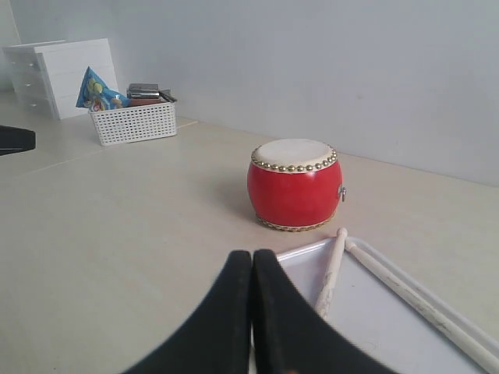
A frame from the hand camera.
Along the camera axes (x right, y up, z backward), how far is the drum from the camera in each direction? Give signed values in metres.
(0.066, -0.025, -0.514)
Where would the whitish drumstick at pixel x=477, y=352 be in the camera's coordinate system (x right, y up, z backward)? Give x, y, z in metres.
(0.201, -0.158, -0.339)
